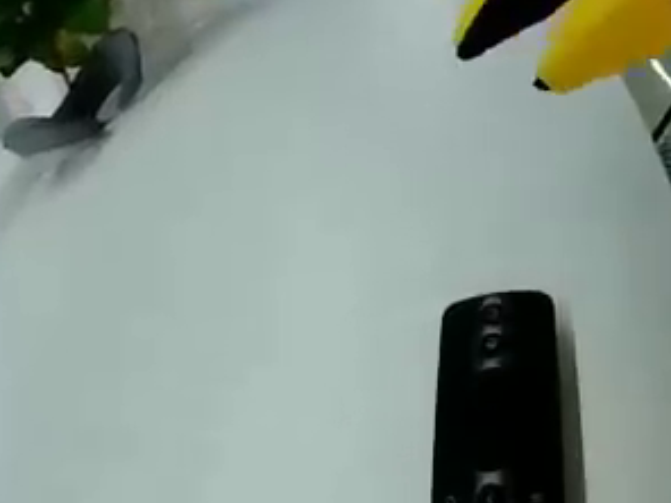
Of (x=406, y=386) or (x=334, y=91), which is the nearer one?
(x=406, y=386)

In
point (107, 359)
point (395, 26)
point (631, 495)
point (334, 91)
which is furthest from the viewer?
point (395, 26)

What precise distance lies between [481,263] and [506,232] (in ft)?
0.064

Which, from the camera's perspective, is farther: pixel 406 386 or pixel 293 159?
pixel 293 159

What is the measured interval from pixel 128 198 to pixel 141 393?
173 millimetres

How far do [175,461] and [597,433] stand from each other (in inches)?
6.11

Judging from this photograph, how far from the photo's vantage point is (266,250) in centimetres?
22.5

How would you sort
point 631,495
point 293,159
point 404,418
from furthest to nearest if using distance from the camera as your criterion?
point 293,159, point 404,418, point 631,495

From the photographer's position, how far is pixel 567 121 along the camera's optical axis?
0.745ft

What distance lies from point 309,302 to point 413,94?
6.11 inches

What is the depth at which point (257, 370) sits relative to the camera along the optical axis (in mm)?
182

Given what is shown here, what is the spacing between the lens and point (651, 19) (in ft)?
0.300

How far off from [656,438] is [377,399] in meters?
0.092

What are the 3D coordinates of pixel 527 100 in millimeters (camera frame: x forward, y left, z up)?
(249, -97, 90)

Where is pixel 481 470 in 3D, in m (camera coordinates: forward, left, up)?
(0.107, -0.036, -0.055)

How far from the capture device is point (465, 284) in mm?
174

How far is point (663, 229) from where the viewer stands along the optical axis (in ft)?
0.535

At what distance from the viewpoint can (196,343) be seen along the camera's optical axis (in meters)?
0.204

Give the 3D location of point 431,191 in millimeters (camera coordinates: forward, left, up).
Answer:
(215, -42, 28)

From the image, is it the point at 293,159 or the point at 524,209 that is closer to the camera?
the point at 524,209

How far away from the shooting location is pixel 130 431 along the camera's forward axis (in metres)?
0.189

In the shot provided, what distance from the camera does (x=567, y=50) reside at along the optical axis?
0.102 m
